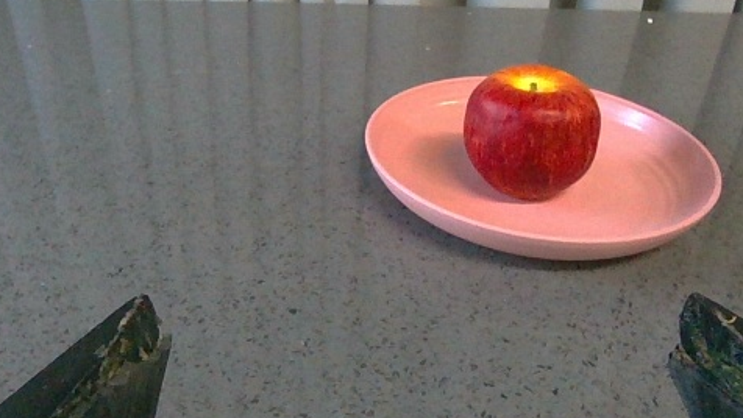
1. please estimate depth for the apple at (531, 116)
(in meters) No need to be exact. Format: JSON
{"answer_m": 0.31}
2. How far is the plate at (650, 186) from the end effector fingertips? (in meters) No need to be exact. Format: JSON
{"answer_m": 0.30}
